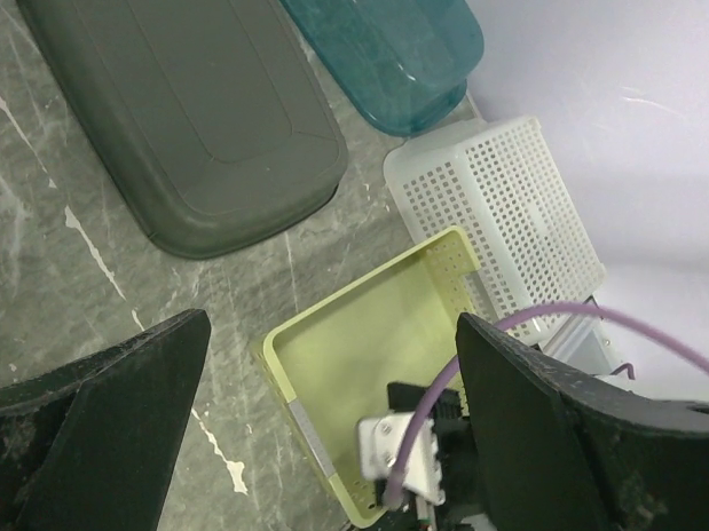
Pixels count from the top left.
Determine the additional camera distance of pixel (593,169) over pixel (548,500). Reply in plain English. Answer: It's 62.7cm farther away.
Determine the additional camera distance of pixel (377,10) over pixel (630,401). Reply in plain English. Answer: It's 48.6cm farther away.
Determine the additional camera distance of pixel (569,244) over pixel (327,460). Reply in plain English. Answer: It's 22.8cm farther away.
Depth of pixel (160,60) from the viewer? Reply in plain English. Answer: Looks like 41.8cm.
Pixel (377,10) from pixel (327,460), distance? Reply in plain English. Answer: ~52.8cm
